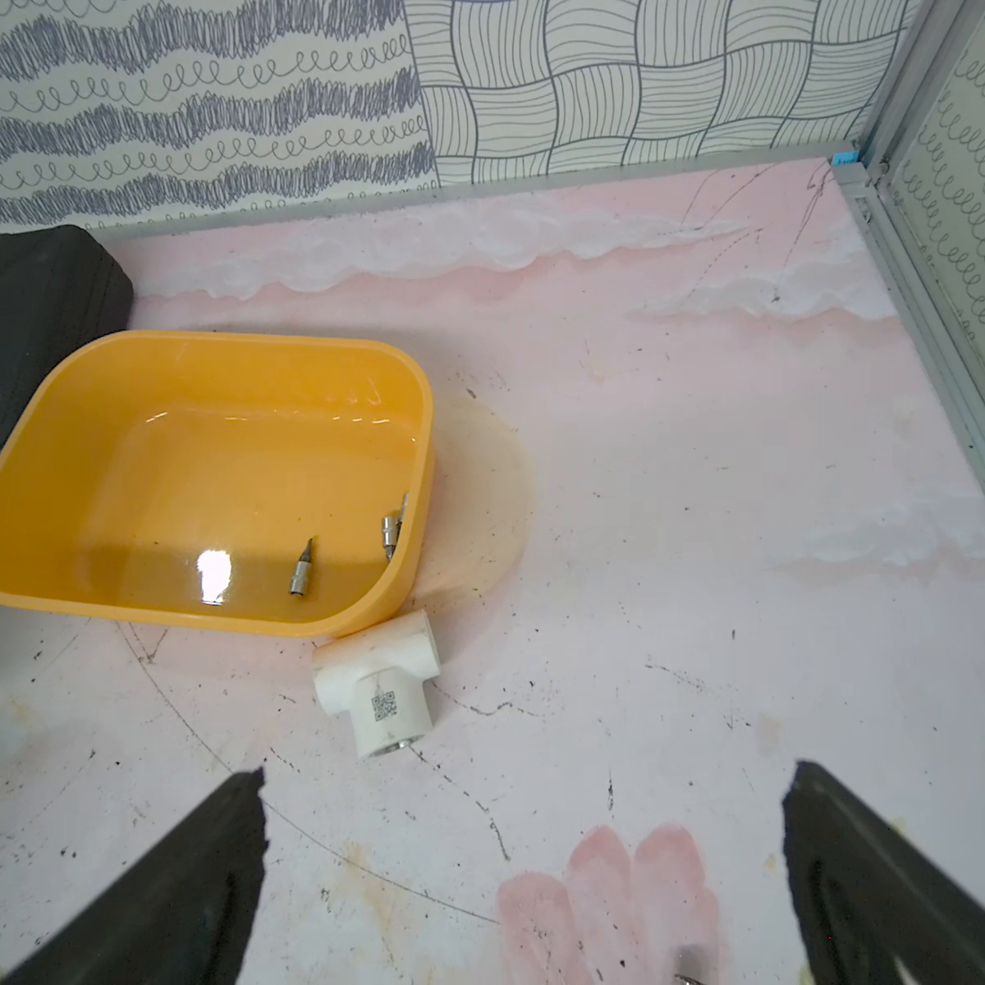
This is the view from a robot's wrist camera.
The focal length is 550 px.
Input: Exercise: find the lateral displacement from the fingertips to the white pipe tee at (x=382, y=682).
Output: Left 6.9 cm
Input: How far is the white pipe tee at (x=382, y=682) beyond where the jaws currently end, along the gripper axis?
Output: 14.0 cm
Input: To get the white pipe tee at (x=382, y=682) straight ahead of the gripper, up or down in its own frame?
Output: Down
